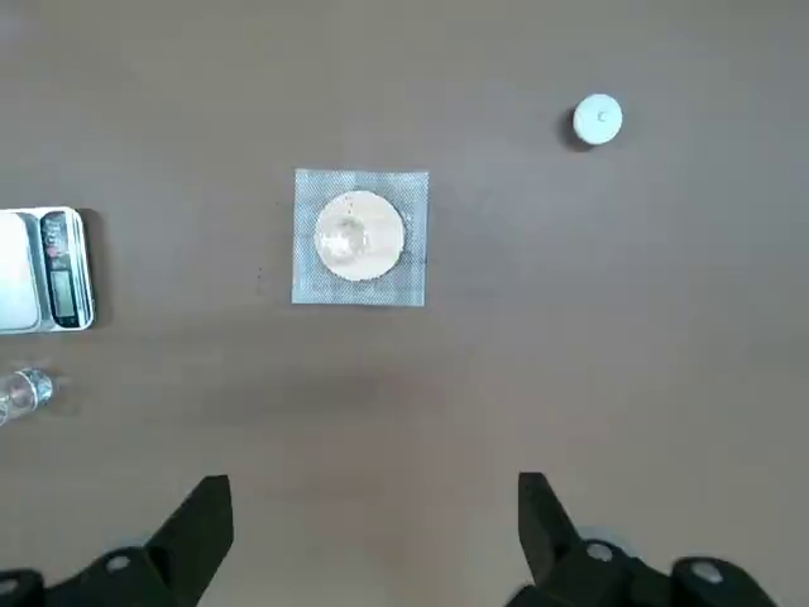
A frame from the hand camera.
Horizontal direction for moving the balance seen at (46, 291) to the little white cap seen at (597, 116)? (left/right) right
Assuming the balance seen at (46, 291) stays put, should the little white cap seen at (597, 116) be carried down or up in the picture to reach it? down
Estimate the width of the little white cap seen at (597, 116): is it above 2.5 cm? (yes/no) Yes.
